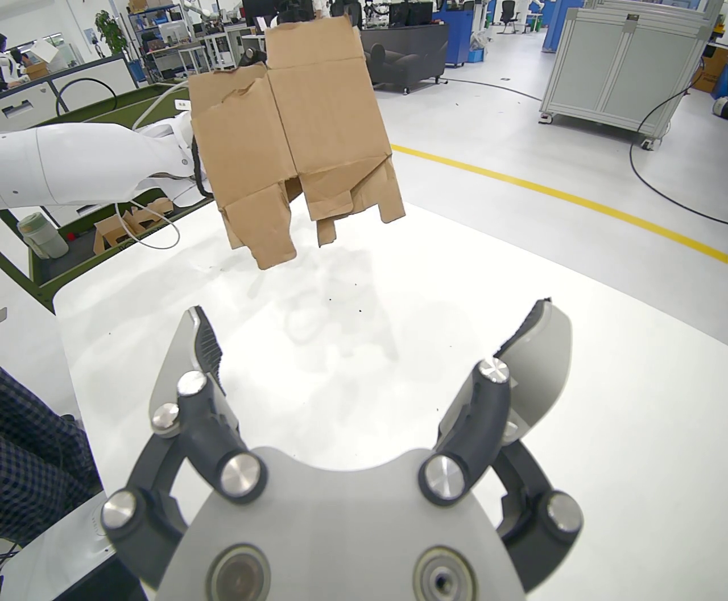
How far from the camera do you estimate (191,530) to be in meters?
0.05

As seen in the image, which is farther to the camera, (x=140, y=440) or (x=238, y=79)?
(x=140, y=440)

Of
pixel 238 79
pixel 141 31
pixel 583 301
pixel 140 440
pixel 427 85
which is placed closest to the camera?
pixel 238 79

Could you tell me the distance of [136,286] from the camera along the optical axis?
1.453ft

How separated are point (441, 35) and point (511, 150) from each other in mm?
2085

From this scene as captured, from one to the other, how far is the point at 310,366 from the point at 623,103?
3241mm

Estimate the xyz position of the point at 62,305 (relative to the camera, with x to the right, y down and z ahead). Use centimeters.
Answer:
(-49.5, 2.5, 42.6)

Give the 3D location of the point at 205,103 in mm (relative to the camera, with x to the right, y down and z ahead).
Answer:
(-116, -145, 200)

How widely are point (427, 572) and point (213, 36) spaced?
232.41 inches

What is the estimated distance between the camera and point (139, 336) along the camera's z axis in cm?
37.8

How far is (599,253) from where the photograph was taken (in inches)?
49.54

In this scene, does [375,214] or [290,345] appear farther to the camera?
[375,214]

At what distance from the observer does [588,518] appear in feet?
0.68

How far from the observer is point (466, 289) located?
38.6cm

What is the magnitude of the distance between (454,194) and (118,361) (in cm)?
180.5

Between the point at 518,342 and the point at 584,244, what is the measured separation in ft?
5.53

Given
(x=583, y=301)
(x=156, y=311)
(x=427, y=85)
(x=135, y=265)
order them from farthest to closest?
(x=427, y=85) → (x=135, y=265) → (x=156, y=311) → (x=583, y=301)

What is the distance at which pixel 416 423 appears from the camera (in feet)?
0.91

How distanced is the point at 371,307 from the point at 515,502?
314mm

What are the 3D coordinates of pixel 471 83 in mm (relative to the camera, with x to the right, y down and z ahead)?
(1529, -2715, 3381)

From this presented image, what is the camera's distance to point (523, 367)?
77mm

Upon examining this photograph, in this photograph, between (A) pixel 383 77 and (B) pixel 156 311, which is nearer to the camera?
(B) pixel 156 311

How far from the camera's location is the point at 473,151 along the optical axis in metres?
2.10
